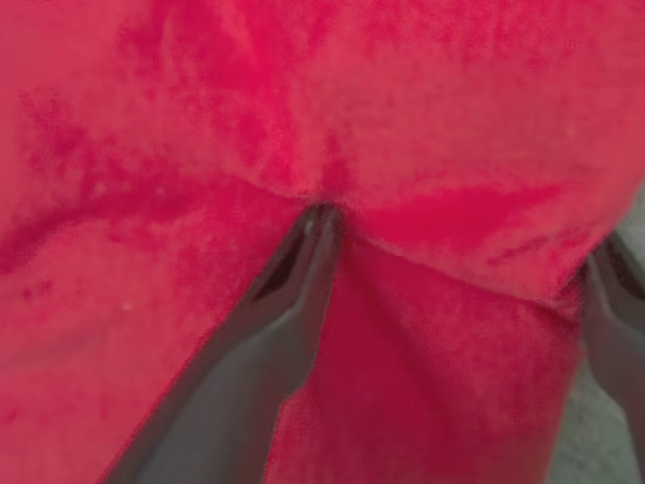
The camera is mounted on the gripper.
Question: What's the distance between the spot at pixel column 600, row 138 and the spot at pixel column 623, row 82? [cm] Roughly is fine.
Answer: about 1 centimetre

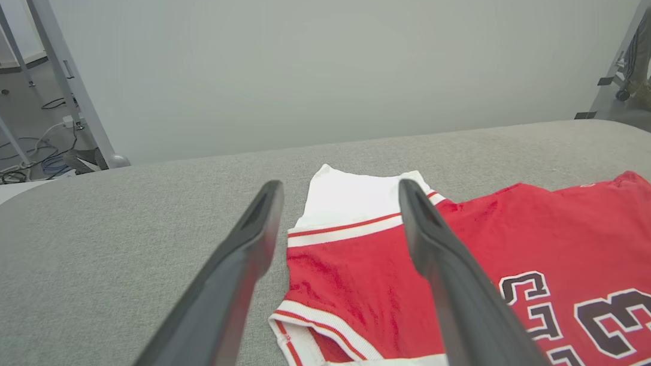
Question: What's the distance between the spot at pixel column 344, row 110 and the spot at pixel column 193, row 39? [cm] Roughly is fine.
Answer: about 34 centimetres

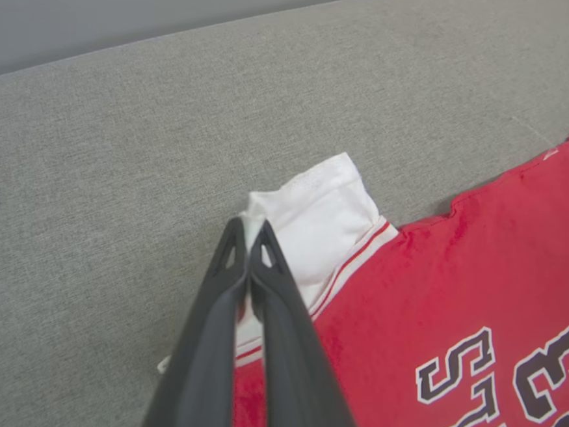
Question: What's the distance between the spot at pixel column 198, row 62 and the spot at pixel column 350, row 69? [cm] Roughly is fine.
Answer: about 13 centimetres

